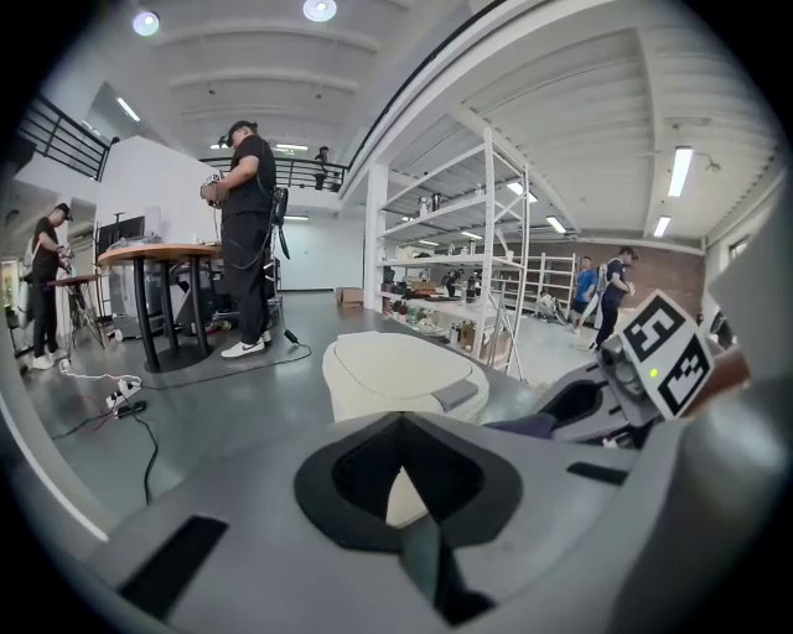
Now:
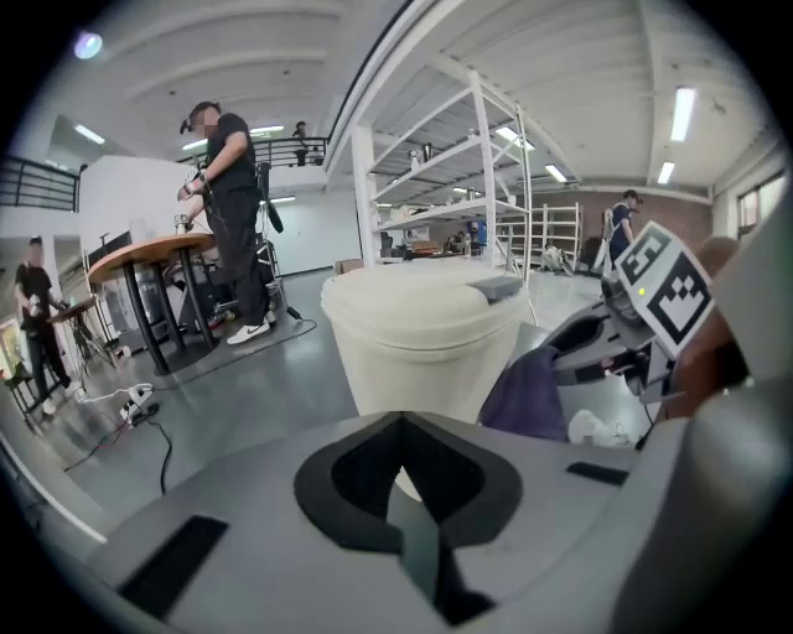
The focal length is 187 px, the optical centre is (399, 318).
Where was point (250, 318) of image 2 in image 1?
[246, 336]
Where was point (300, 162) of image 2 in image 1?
[318, 186]
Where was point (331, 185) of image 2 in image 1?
[343, 213]
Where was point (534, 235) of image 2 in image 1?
[530, 283]
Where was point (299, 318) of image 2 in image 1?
[295, 342]
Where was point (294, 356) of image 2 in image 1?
[285, 380]
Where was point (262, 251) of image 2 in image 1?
[268, 268]
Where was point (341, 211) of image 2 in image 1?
[350, 238]
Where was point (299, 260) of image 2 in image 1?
[302, 278]
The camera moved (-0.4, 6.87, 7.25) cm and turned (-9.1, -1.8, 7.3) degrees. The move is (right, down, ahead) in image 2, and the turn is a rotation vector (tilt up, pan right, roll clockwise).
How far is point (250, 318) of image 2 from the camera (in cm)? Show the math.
Same point in image 1: (246, 336)
Lens distortion: too large to triangulate
Depth by eye: about 102.7 cm
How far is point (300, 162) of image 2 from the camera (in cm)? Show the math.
Same point in image 1: (318, 186)
Lens distortion: too large to triangulate
Depth by eye: about 377.8 cm
